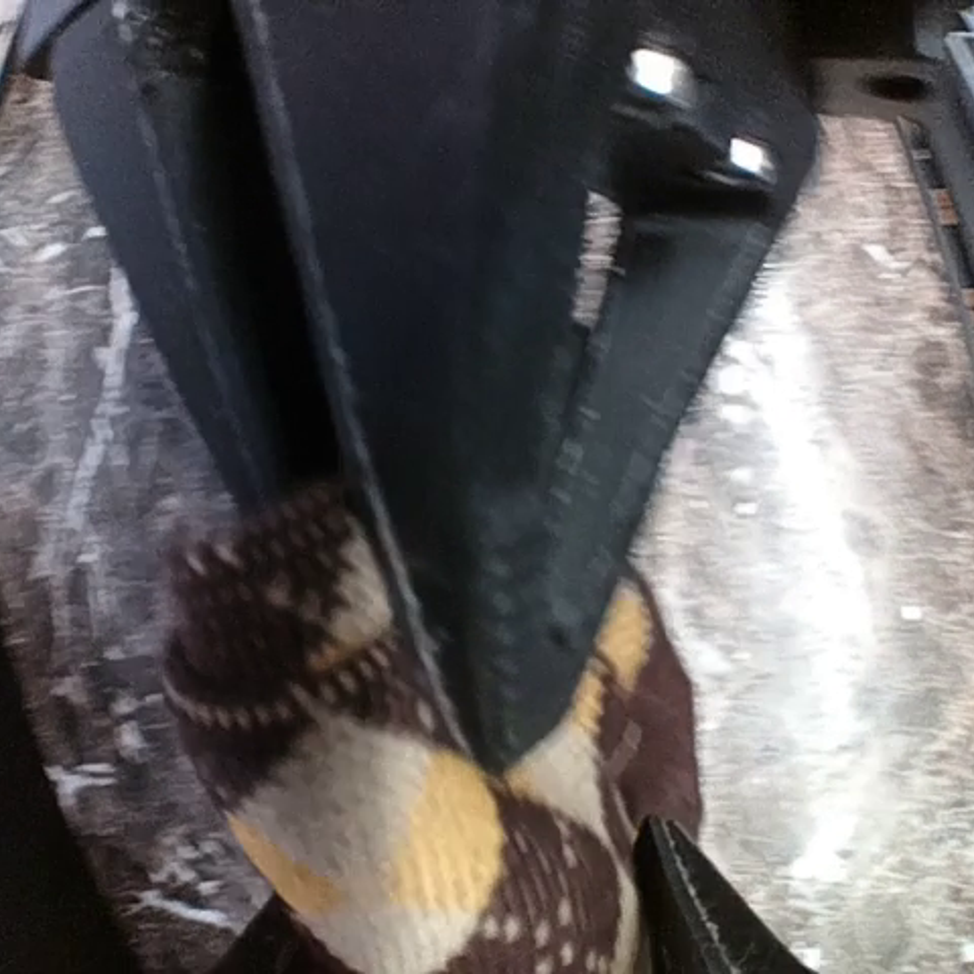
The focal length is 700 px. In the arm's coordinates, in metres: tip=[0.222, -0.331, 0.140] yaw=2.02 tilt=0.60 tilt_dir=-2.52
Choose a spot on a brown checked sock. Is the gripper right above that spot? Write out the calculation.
Brown checked sock: pixel (410, 861)
Spot straight below the gripper: (547, 723)
Gap right in the picture ≈ -0.003 m
Gap up in the picture ≈ 0.016 m (measured parallel to the ground, though from here the point appears below the landing spot)
Picture right, in the arm's axes = (cos(yaw), sin(yaw)) = (cos(2.02), sin(2.02)) = (-0.434, 0.901)
Picture up, in the arm's axes = (-sin(yaw), cos(yaw)) = (-0.901, -0.434)
Move = gap right × picture right + gap up × picture up = -0.003 × (-0.434, 0.901) + 0.016 × (-0.901, -0.434) = (-0.013, -0.010) m
Goal = tip + move = (0.222, -0.331) + (-0.013, -0.010) = (0.209, -0.341) m
Distance to move = √((-0.013)² + (-0.010)²) = 0.016 m
Lined up (within 0.02 m)? 0.016 < 0.02, so yes
